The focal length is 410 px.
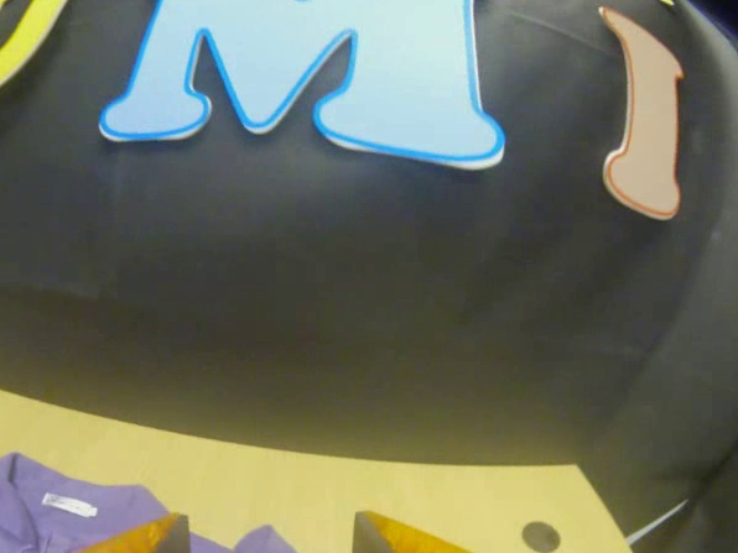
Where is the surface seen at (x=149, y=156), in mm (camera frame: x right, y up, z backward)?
(-190, 134, -311)

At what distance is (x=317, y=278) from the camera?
34.7cm

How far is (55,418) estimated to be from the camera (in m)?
0.34

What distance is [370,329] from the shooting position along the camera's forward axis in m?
0.36

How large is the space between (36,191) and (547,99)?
1.690 feet

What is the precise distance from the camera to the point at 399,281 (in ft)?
1.16

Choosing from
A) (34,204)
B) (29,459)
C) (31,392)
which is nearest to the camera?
(29,459)

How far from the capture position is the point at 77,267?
0.33 m

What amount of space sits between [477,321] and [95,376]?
0.42 metres

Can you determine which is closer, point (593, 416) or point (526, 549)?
point (526, 549)

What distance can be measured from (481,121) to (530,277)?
166 millimetres

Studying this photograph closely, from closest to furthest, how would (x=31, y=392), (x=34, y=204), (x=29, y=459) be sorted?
(x=29, y=459)
(x=34, y=204)
(x=31, y=392)

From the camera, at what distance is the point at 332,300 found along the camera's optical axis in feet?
1.16

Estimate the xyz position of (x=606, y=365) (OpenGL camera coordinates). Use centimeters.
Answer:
(29.3, -10.2, -41.0)

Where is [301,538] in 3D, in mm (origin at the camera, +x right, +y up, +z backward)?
(-49, -267, -283)

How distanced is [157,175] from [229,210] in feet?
0.27

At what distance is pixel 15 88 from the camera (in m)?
0.27

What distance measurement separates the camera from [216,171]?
318 millimetres

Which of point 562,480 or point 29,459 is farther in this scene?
point 562,480

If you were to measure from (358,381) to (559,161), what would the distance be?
0.31 meters

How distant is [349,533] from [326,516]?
0.107ft

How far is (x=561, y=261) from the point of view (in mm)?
362

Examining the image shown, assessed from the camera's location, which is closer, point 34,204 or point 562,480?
point 34,204
